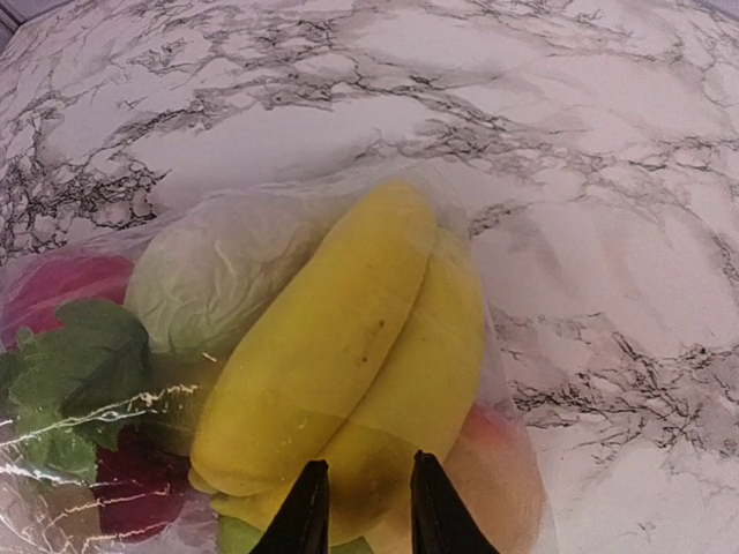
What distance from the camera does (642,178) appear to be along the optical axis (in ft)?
0.651

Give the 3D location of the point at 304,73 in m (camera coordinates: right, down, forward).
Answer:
(-0.039, -0.140, 0.251)

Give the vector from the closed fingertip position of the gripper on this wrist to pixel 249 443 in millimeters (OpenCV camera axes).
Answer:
(-32, -5, 5)

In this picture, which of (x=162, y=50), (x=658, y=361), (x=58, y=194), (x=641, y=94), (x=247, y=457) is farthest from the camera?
(x=162, y=50)

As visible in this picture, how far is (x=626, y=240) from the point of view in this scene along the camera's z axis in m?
0.192

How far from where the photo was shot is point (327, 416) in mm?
107

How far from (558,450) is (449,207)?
0.469 ft

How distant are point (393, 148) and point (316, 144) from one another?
4.7 cm

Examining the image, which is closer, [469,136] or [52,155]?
[469,136]

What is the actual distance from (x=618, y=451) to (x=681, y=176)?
0.576 ft

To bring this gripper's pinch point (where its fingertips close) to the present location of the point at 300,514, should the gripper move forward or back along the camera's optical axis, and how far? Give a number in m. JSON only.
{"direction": "back", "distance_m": 0.027}

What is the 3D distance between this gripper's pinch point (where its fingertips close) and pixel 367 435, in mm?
15

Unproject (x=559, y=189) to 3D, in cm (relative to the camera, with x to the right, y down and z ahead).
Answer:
(11.4, -4.8, 20.5)

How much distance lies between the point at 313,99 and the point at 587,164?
178 millimetres

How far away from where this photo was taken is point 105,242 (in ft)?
0.795

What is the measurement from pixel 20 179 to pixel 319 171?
32.0 cm

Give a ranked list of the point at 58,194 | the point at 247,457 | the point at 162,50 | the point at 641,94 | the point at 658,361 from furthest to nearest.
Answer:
1. the point at 162,50
2. the point at 58,194
3. the point at 641,94
4. the point at 658,361
5. the point at 247,457

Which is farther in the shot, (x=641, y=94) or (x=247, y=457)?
(x=641, y=94)

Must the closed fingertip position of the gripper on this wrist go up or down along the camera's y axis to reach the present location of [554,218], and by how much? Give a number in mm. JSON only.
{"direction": "up", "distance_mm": 82}

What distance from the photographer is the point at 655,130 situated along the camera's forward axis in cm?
20.4

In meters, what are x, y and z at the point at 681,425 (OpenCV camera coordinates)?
(0.181, 0.085, 0.162)

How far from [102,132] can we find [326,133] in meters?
0.205

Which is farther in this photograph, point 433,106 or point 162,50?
point 162,50

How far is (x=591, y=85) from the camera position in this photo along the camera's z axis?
0.218 m

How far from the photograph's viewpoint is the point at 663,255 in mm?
186

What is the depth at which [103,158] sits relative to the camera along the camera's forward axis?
0.266 metres

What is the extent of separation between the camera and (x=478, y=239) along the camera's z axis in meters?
0.206
